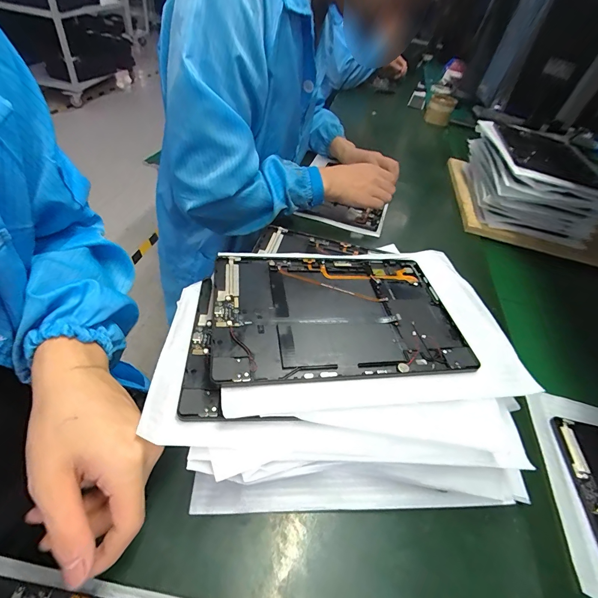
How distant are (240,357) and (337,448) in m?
0.104

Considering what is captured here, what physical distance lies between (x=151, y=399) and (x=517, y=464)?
29.8cm

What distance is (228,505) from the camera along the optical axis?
0.280 meters

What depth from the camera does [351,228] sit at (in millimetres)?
583

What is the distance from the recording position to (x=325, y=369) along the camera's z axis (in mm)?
276

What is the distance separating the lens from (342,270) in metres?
0.372

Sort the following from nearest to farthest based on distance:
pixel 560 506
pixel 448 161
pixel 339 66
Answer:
pixel 560 506 < pixel 448 161 < pixel 339 66

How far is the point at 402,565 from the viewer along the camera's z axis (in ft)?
0.876

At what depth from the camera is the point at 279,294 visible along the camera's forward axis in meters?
0.330

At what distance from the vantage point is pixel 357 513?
284 millimetres

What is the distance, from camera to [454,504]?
285 millimetres

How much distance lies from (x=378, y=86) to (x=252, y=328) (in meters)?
1.085

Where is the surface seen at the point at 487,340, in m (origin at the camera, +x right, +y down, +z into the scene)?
(0.184, 0.041, 0.323)

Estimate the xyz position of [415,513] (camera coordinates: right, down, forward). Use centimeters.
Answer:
(10.0, 18.5, 28.5)

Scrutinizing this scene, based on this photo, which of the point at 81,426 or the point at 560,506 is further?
the point at 560,506

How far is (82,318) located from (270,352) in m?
0.155

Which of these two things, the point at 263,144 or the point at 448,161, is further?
the point at 448,161

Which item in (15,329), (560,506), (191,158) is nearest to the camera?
(15,329)

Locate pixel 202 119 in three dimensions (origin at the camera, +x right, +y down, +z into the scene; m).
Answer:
(-0.117, -0.218, 0.403)

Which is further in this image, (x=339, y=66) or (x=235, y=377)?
(x=339, y=66)

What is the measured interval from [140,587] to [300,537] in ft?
0.395

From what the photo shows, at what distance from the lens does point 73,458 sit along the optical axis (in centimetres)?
21.4

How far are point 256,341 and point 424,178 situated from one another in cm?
66.5
